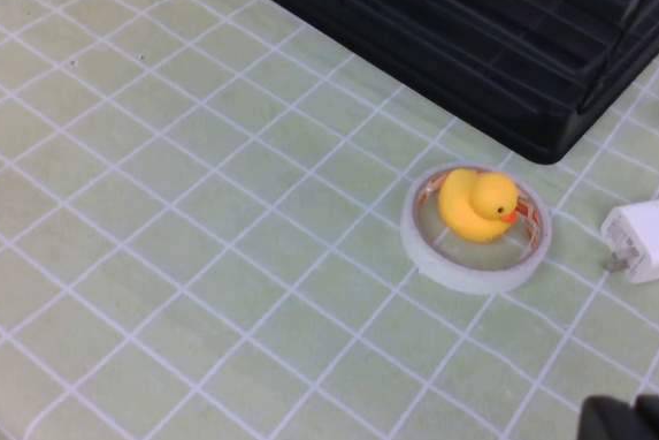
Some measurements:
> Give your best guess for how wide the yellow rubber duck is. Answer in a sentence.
Edge to edge, the yellow rubber duck spans 4.4 cm.
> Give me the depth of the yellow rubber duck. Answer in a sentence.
The estimated depth of the yellow rubber duck from the camera is 39.1 cm.
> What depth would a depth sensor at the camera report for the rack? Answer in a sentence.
The rack sits 47.4 cm from the camera.
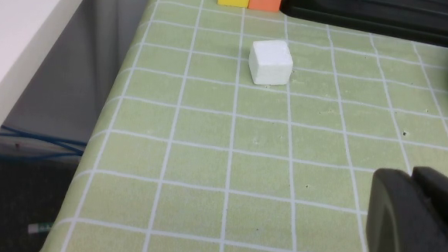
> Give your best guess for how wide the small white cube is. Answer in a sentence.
Edge to edge, the small white cube spans 4.2 cm.
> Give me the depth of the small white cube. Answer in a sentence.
The estimated depth of the small white cube from the camera is 44.0 cm.
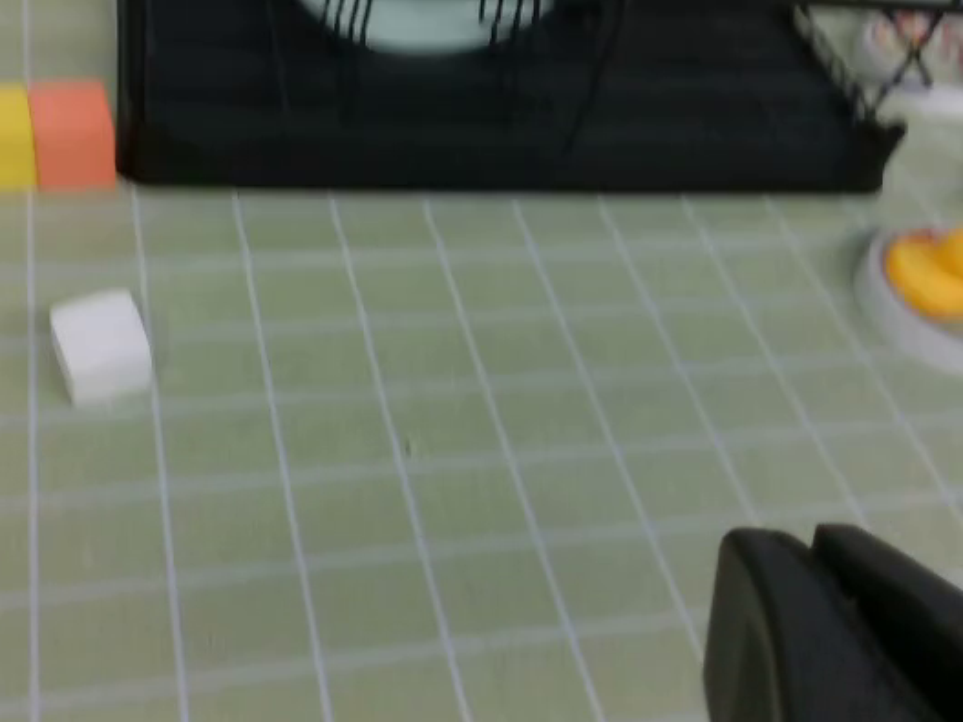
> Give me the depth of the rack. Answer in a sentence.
The estimated depth of the rack from the camera is 67.9 cm.
